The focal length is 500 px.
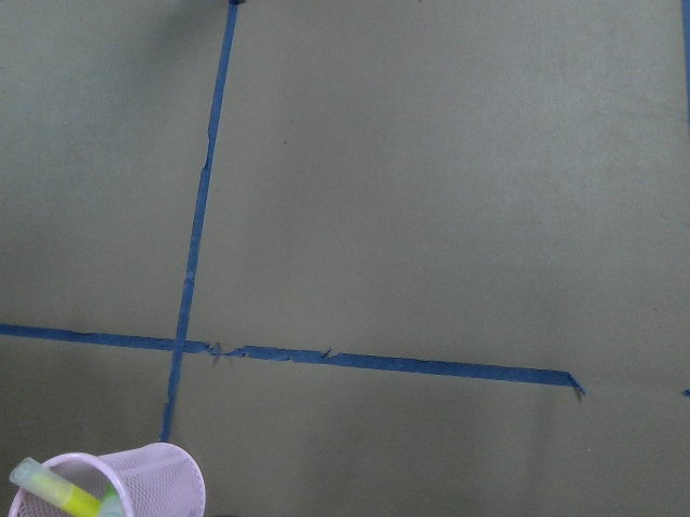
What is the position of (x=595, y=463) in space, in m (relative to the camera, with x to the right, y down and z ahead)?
(0.166, 0.138, 0.331)

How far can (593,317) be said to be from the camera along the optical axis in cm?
35.3

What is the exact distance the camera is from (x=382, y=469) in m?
0.361

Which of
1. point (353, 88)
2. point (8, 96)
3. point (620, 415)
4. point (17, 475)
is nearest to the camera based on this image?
point (17, 475)

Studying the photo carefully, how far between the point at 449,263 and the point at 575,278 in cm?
9.0

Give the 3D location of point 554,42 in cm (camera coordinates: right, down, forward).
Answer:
(17.1, -17.6, 40.9)

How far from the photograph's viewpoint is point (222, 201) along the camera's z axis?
17.52 inches

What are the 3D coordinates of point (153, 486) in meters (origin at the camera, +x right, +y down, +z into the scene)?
(-0.130, 0.155, 0.336)

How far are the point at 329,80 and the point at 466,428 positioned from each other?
0.314 meters

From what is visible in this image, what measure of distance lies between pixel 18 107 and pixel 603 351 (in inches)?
23.79

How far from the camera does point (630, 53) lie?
0.393 metres

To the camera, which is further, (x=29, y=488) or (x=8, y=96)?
(x=8, y=96)

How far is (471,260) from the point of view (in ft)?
1.253

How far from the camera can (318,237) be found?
41.6cm

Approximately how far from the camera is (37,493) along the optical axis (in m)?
0.298

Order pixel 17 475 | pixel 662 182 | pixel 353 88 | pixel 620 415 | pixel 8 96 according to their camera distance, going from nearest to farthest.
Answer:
pixel 17 475, pixel 620 415, pixel 662 182, pixel 353 88, pixel 8 96

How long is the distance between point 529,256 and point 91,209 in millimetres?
398

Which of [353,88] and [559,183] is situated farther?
[353,88]

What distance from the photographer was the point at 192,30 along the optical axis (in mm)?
500

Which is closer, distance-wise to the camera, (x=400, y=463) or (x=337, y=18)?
(x=400, y=463)

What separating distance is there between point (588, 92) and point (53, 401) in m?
0.517

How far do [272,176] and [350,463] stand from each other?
0.245 metres

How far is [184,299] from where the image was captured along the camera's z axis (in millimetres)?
430
